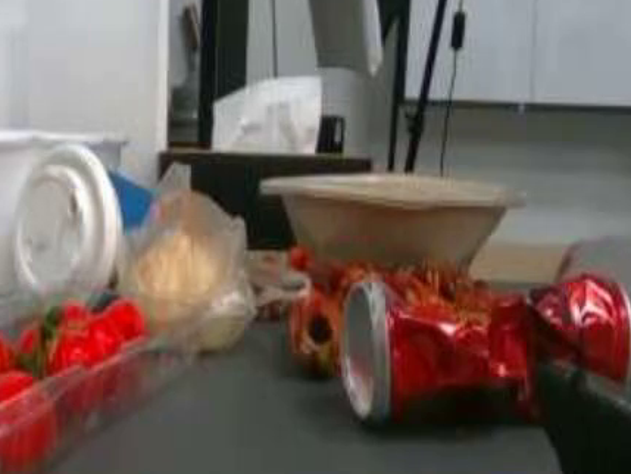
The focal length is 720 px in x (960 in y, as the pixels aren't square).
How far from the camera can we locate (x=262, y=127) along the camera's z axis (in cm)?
79.7

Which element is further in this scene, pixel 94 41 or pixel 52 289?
pixel 94 41

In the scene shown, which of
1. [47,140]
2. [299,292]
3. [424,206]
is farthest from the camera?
[424,206]

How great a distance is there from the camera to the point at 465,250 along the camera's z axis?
56.0 centimetres

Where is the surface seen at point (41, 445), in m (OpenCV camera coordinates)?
(-0.100, 0.058, 0.250)

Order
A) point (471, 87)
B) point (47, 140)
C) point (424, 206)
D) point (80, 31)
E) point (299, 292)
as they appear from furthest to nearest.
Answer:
1. point (471, 87)
2. point (80, 31)
3. point (424, 206)
4. point (47, 140)
5. point (299, 292)

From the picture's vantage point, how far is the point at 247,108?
80.3 cm

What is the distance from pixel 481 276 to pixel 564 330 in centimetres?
36.4

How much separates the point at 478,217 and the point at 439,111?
245.3 cm

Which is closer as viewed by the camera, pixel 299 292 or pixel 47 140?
pixel 299 292

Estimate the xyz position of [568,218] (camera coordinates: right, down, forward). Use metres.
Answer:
(1.024, -0.039, 3.255)

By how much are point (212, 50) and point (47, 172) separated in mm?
674

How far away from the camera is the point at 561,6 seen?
9.075 feet

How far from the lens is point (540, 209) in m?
3.215

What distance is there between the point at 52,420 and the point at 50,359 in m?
0.044

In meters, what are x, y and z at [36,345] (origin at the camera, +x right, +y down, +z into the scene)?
(-0.127, 0.037, 0.312)

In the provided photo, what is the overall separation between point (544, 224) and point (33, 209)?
9.828ft

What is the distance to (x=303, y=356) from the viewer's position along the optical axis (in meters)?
0.387

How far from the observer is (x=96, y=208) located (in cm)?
42.6

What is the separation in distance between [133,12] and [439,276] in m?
0.421

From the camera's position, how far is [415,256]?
55.7 centimetres

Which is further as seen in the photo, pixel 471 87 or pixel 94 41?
pixel 471 87

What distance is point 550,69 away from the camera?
2790 mm
